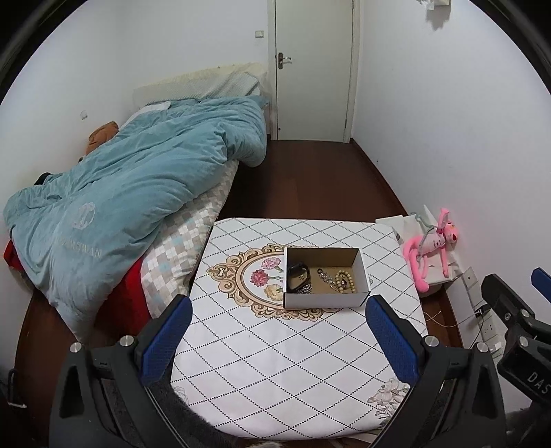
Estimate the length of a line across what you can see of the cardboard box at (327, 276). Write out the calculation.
Real size ≈ 13.9 cm
Edges: (327, 247), (327, 308)
Size in pixels = 308 - 247 = 61 px
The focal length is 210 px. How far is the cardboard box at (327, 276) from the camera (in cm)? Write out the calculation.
Distance = focal length × real size / size in pixels = 210 × 13.9 / 61 = 47.9 cm
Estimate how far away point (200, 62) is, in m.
1.57
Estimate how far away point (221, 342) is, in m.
0.39
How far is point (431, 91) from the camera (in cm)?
73.8
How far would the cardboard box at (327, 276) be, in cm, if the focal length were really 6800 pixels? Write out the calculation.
Distance = focal length × real size / size in pixels = 6800 × 13.9 / 61 = 1549.5 cm
